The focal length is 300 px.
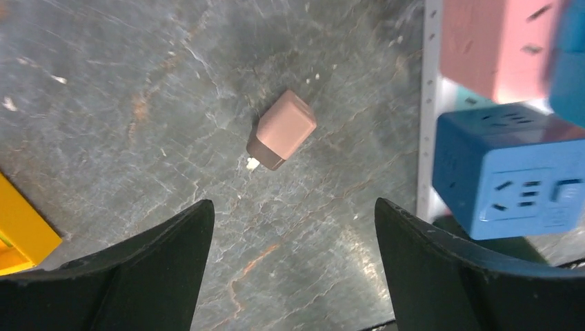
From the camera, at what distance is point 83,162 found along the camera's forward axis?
24.4 centimetres

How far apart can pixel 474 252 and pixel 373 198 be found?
0.609ft

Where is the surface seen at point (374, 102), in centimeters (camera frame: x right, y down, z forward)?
(5.8, -4.8, 22.3)

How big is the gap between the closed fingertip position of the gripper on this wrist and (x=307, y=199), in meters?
0.116

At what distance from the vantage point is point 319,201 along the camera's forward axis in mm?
265

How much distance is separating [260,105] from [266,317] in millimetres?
250

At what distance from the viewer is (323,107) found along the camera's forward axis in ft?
0.737

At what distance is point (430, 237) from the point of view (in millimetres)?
92

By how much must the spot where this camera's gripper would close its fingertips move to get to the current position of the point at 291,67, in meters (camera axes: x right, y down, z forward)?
(-0.002, -0.088, 0.061)

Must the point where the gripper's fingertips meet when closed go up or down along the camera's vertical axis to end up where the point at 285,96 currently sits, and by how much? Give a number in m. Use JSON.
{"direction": "up", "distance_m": 0.066}

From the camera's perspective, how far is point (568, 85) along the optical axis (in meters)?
0.115

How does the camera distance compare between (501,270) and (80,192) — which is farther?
(80,192)

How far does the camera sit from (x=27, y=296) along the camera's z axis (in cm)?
4.7

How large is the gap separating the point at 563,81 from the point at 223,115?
196 mm

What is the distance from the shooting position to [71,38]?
7.86 inches

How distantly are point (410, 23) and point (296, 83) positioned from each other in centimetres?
8.5

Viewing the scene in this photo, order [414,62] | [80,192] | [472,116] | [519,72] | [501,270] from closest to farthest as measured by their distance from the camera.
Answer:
1. [501,270]
2. [519,72]
3. [472,116]
4. [414,62]
5. [80,192]

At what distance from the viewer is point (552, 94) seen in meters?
0.123

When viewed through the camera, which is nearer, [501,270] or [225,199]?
[501,270]

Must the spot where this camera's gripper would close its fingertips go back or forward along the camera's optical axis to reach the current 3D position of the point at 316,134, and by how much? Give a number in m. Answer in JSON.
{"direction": "forward", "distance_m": 0.086}

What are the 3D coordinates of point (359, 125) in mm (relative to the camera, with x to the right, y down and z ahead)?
(48, -32, 232)

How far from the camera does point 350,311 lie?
339mm

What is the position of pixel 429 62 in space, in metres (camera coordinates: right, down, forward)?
(0.088, -0.069, 0.197)

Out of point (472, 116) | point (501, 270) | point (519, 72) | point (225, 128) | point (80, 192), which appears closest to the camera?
point (501, 270)

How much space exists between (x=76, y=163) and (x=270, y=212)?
0.166 m

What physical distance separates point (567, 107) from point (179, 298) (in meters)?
0.163

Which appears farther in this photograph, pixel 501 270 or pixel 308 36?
pixel 308 36
